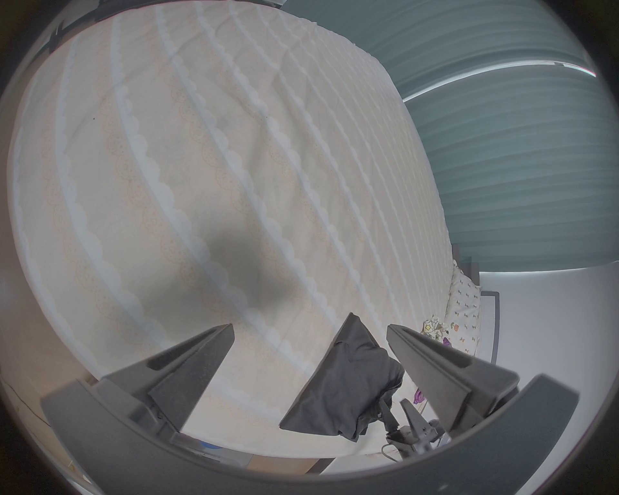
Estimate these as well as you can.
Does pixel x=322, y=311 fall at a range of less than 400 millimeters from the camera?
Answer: yes
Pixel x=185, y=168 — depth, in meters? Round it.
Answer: Approximately 0.12 meters.
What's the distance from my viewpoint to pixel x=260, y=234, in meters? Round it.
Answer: Its depth is about 0.17 meters.
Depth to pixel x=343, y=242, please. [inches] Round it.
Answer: It's 10 inches away.
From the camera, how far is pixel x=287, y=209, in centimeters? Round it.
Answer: 19 centimeters from the camera.
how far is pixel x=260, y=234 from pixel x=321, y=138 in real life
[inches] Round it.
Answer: I'd say 7 inches.
